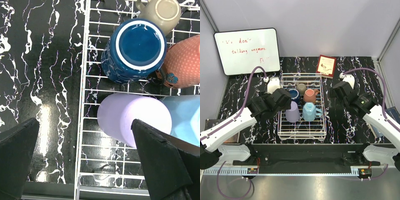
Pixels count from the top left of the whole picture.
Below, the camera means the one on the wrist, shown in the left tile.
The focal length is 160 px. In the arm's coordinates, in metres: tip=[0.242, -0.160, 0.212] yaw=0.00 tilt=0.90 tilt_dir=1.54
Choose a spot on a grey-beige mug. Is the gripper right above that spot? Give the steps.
Grey-beige mug: at (162, 13)
Where the gripper would land: (83, 114)
Error right in the image ≈ 0.126 m
Error up in the image ≈ 0.168 m
Image right, in the arm's axes = (cos(yaw), sin(yaw)) = (cos(0.00), sin(0.00)) = (1.000, 0.000)
Image up, in the arm's axes = (-sin(yaw), cos(yaw)) = (0.000, 1.000)
Move = error right × image right + error up × image up = 0.126 × (1.000, 0.000) + 0.168 × (0.000, 1.000) = (0.126, 0.168) m
Goal = tip + move = (0.242, -0.160) + (0.126, 0.168) = (0.368, 0.008) m
Distance to move = √(0.126² + 0.168²) = 0.210 m
Lined up (within 0.02 m)? 0.210 ≥ 0.02, so no
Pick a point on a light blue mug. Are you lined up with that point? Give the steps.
Light blue mug: at (193, 121)
Where the gripper would land: (83, 114)
Error right in the image ≈ 0.137 m
Error up in the image ≈ -0.002 m
Image right, in the arm's axes = (cos(yaw), sin(yaw)) = (cos(0.00), sin(0.00)) = (1.000, 0.000)
Image up, in the arm's axes = (-sin(yaw), cos(yaw)) = (0.000, 1.000)
Move = error right × image right + error up × image up = 0.137 × (1.000, 0.000) + (-0.002) × (0.000, 1.000) = (0.137, -0.002) m
Goal = tip + move = (0.242, -0.160) + (0.137, -0.002) = (0.379, -0.162) m
Distance to move = √(0.137² + (-0.002)²) = 0.137 m
Lined up (within 0.02 m)? 0.137 ≥ 0.02, so no
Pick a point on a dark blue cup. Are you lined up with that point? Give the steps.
Dark blue cup: at (137, 48)
Where the gripper would land: (83, 114)
Error right in the image ≈ 0.074 m
Error up in the image ≈ 0.098 m
Image right, in the arm's axes = (cos(yaw), sin(yaw)) = (cos(0.00), sin(0.00)) = (1.000, 0.000)
Image up, in the arm's axes = (-sin(yaw), cos(yaw)) = (0.000, 1.000)
Move = error right × image right + error up × image up = 0.074 × (1.000, 0.000) + 0.098 × (0.000, 1.000) = (0.074, 0.098) m
Goal = tip + move = (0.242, -0.160) + (0.074, 0.098) = (0.316, -0.062) m
Distance to move = √(0.074² + 0.098²) = 0.123 m
Lined up (within 0.02 m)? 0.123 ≥ 0.02, so no
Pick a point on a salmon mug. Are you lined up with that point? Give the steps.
Salmon mug: at (191, 58)
Where the gripper would land: (83, 114)
Error right in the image ≈ 0.149 m
Error up in the image ≈ 0.084 m
Image right, in the arm's axes = (cos(yaw), sin(yaw)) = (cos(0.00), sin(0.00)) = (1.000, 0.000)
Image up, in the arm's axes = (-sin(yaw), cos(yaw)) = (0.000, 1.000)
Move = error right × image right + error up × image up = 0.149 × (1.000, 0.000) + 0.084 × (0.000, 1.000) = (0.149, 0.084) m
Goal = tip + move = (0.242, -0.160) + (0.149, 0.084) = (0.391, -0.076) m
Distance to move = √(0.149² + 0.084²) = 0.171 m
Lined up (within 0.02 m)? 0.171 ≥ 0.02, so no
